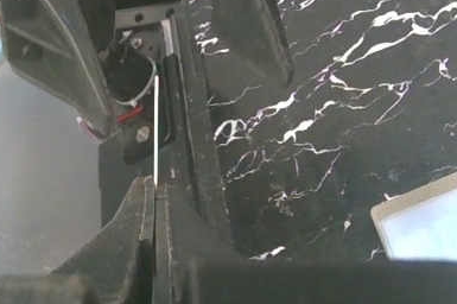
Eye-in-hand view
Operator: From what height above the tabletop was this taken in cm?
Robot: 34.7 centimeters
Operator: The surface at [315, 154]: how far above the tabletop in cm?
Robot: 0.0 centimeters
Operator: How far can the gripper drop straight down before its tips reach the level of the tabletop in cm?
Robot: 25.2 centimeters
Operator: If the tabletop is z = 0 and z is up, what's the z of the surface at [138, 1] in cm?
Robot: 20.9 centimeters
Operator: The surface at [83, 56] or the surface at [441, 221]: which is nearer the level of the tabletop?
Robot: The surface at [441, 221]
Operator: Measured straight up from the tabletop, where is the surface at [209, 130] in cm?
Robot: 0.0 centimeters
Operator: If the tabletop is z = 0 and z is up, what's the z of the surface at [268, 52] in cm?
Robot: 16.8 centimeters
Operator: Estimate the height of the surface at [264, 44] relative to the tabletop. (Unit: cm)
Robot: 17.0 centimeters
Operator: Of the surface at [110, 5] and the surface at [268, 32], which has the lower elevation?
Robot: The surface at [268, 32]
